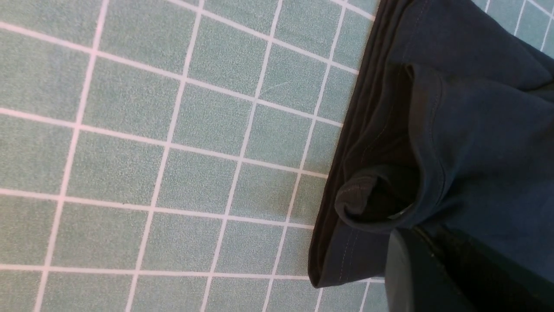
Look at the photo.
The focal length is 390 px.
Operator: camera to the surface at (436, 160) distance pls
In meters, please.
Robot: About 0.331 m from the camera.
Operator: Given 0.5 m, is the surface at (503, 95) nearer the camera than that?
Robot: yes
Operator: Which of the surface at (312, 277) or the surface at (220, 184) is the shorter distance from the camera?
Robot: The surface at (220, 184).
